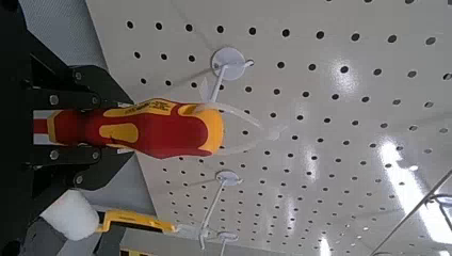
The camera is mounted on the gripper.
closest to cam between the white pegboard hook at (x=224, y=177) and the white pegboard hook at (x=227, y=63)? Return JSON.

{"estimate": "white pegboard hook at (x=227, y=63)"}

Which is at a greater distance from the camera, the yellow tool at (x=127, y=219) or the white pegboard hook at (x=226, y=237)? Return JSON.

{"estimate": "white pegboard hook"}

